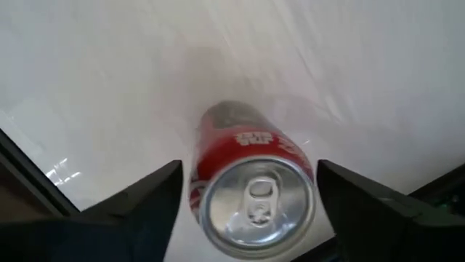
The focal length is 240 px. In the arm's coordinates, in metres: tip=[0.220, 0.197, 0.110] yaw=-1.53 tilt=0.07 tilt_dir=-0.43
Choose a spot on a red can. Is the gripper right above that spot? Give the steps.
Red can: at (250, 185)
Where the gripper would land: (254, 170)
Gap right in the picture ≈ -0.003 m
Gap up in the picture ≈ -0.001 m
Picture right, in the arm's axes = (cos(yaw), sin(yaw)) = (cos(-1.53), sin(-1.53)) = (0.041, -0.999)
Picture up, in the arm's axes = (-sin(yaw), cos(yaw)) = (0.999, 0.041)
Move = gap right × picture right + gap up × picture up = -0.003 × (0.041, -0.999) + (-0.001) × (0.999, 0.041) = (-0.001, 0.003) m
Goal = tip + move = (0.220, 0.197) + (-0.001, 0.003) = (0.219, 0.200) m
Length of the move = √((-0.001)² + 0.003²) = 0.003 m
Lined up (within 0.02 m)? 0.003 < 0.02, so yes
